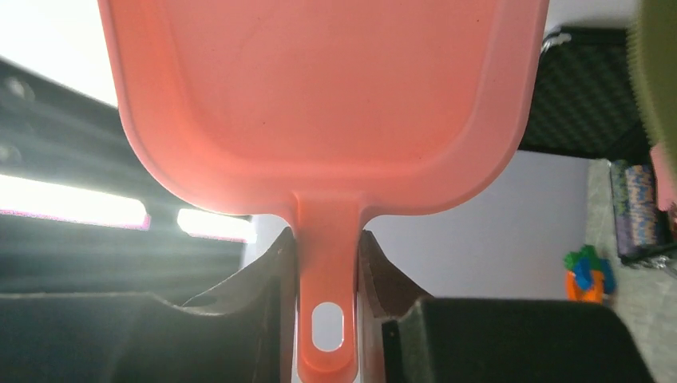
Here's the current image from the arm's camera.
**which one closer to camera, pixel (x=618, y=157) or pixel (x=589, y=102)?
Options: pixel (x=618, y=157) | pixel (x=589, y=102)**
pixel (x=589, y=102)

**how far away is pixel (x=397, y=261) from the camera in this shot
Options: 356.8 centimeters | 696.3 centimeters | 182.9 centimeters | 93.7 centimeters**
93.7 centimeters

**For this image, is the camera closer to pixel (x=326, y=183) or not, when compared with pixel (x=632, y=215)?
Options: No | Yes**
Yes

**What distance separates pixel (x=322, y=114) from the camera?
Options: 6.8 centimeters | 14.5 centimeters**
14.5 centimeters

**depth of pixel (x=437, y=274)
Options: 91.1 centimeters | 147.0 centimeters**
91.1 centimeters

